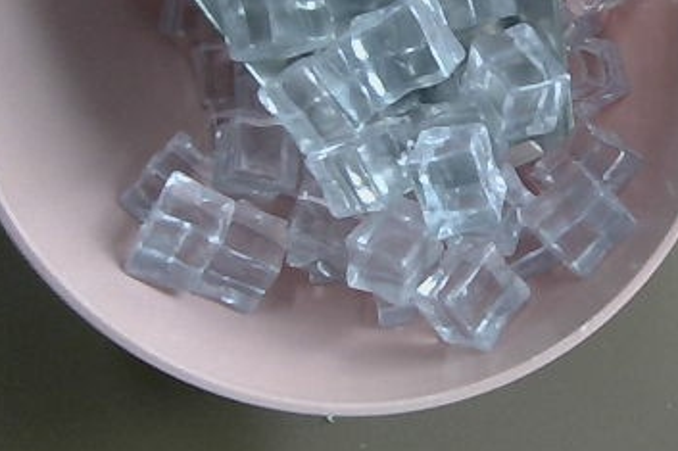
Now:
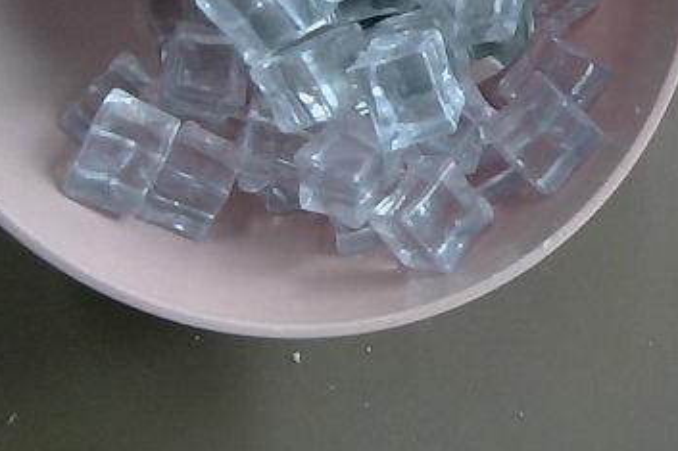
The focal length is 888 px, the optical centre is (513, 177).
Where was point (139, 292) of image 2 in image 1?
[199, 371]
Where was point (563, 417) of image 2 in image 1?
out of view
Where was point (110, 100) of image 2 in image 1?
[171, 184]
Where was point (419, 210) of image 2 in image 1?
[462, 292]
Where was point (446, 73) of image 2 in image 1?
[490, 164]
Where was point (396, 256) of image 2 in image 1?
[436, 330]
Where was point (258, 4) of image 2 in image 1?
[315, 99]
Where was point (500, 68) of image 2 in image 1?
[538, 151]
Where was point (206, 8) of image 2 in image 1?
[267, 103]
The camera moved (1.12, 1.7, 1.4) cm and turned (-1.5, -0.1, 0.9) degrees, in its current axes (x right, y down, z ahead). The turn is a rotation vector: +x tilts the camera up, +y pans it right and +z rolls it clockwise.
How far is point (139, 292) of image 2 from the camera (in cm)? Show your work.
Same point in image 1: (199, 371)
Lens distortion: small
Corrected for the turn = (199, 371) rotated by (1.5, 0.1, -0.9) degrees = (205, 352)
Disparity in x = 205 − 139 = 66 px
Pixels from centre = 205 − 513 = -308 px
Depth = (focal length × move right − pixels from centre × move ahead) / disparity = (888 × 1.12 − (-308) × 1.4) / 66 = (994.56 − (-431.2)) / 66 = 1425.76 / 66 = 21.6 cm
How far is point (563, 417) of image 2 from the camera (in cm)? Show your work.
Same point in image 1: out of view, so can't triangulate
Depth ≈ 33.3 cm
